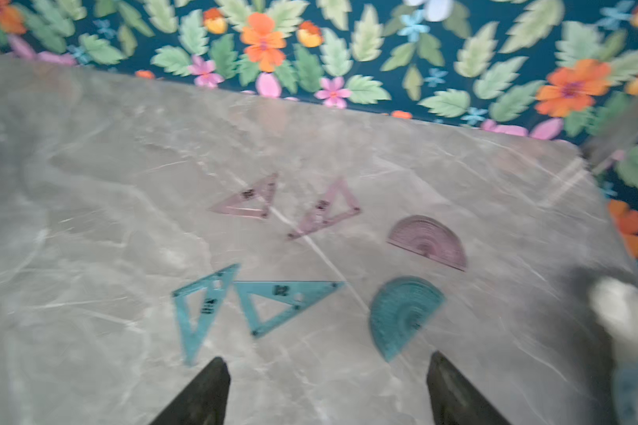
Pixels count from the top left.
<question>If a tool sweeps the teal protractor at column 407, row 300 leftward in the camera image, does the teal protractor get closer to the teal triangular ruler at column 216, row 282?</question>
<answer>yes</answer>
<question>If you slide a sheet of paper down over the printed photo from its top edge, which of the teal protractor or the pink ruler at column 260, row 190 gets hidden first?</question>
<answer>the pink ruler</answer>
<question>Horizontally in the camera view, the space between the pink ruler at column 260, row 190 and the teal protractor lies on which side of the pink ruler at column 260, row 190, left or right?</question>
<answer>right</answer>
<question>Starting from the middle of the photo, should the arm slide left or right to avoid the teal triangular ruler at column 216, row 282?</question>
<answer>right</answer>
